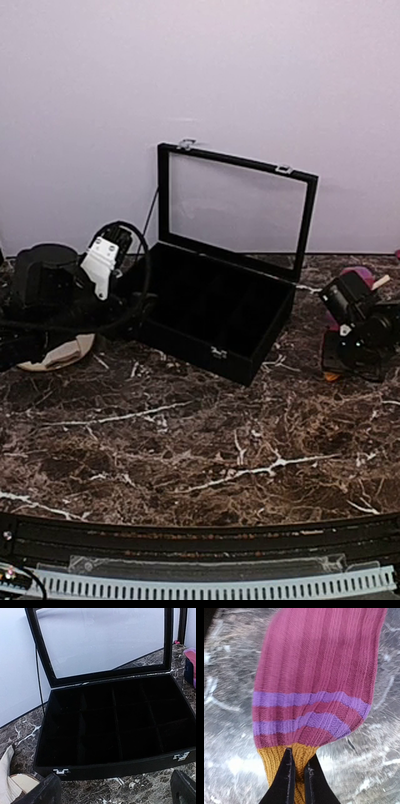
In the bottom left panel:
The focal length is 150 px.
forward gap from the gripper tips along the approach axis to the cream-beige sock at 3,772 (cm): 12.5
planar TCP move to the cream-beige sock at 3,772 (cm): 26.6 to the left, 18.9 down
